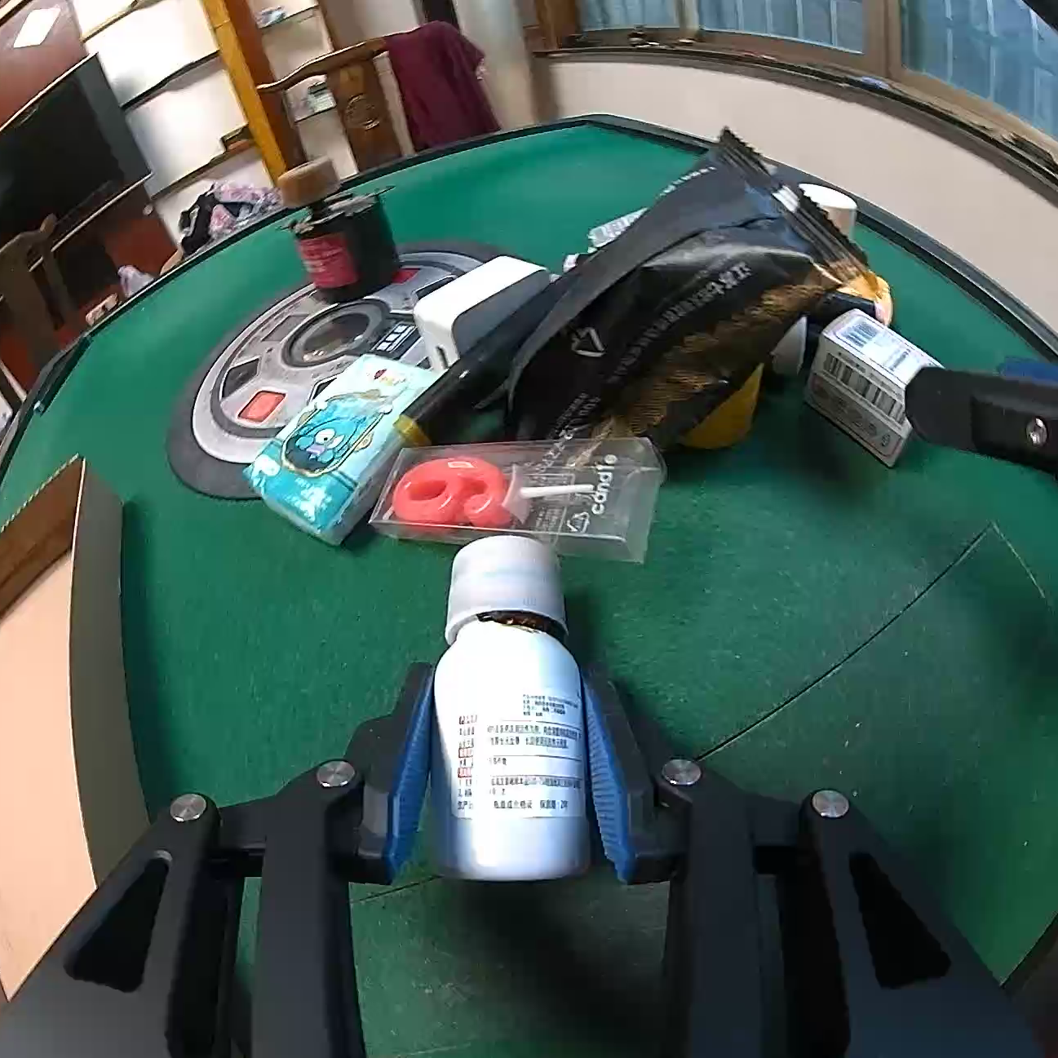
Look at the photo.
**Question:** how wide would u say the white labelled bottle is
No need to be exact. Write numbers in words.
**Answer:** three centimetres

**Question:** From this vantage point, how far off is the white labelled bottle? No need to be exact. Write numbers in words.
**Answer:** nine centimetres

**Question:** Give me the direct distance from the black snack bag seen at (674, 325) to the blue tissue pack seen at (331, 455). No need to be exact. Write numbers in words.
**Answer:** twelve centimetres

